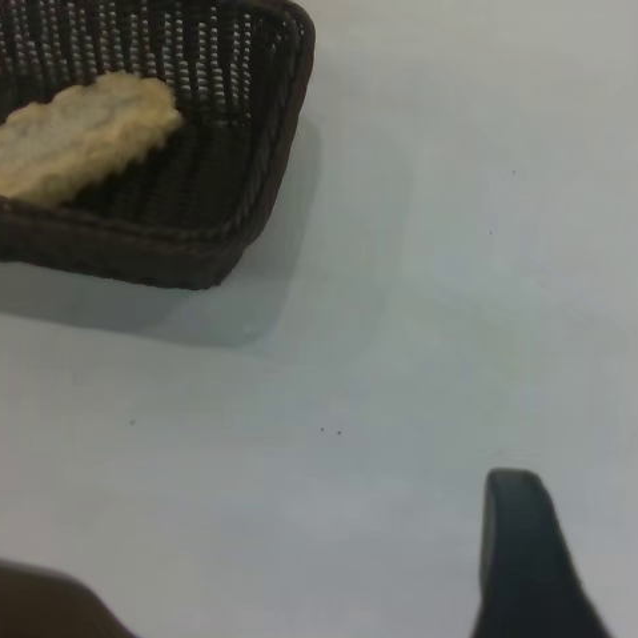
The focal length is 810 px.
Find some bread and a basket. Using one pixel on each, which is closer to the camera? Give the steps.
Bread: pixel (61, 133), depth ~ 49.9 cm
Basket: pixel (256, 161), depth ~ 43.8 cm
Depths: 43.8 < 49.9
Answer: basket
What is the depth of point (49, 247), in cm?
44.4
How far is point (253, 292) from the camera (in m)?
0.51
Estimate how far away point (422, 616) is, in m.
0.41
